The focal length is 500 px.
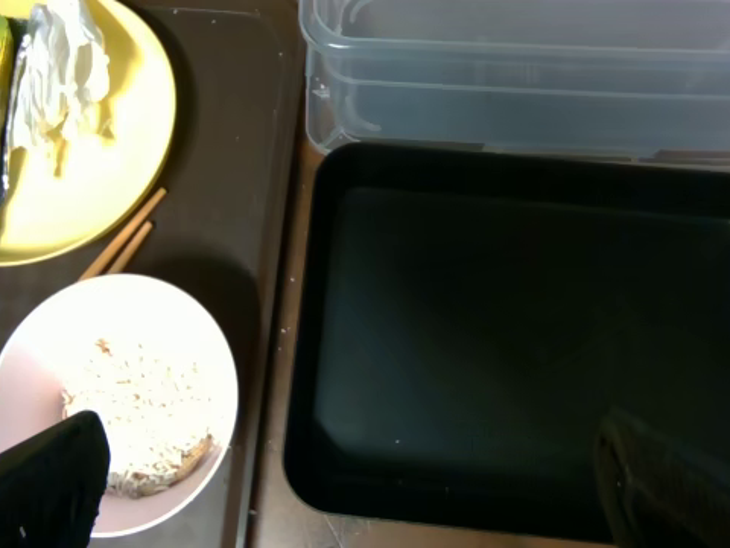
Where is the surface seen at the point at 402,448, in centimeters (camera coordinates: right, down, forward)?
(2.0, 9.5, 27.2)

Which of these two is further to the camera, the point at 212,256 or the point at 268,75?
the point at 268,75

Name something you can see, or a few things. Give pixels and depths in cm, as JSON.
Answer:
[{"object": "black tray", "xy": [528, 335], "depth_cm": 28.6}]

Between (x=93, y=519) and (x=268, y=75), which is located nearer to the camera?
(x=93, y=519)

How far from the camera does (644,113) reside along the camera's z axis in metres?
0.255

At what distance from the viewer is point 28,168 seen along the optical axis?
0.295 meters

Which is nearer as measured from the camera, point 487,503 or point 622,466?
point 622,466

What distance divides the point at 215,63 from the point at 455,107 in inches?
6.57

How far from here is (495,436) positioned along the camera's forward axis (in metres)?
0.274

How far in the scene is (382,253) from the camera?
29.4 centimetres

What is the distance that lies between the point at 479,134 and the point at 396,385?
148mm

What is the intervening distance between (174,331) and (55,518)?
0.189 meters

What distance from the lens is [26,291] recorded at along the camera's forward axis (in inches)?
11.09

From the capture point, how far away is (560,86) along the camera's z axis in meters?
0.231

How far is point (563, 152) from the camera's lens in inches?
11.19

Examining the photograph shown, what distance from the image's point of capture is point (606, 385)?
28.1cm

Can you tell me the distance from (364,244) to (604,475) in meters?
0.216

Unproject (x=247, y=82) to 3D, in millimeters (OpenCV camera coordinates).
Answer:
(-76, -124, 315)
